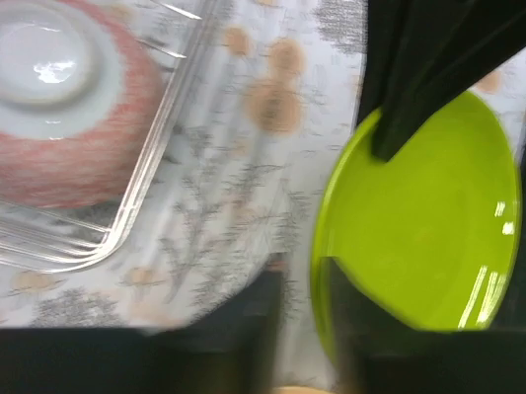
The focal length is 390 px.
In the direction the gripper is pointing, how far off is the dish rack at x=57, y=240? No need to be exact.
roughly 5 cm
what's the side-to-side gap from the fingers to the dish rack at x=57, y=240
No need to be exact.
left 15 cm
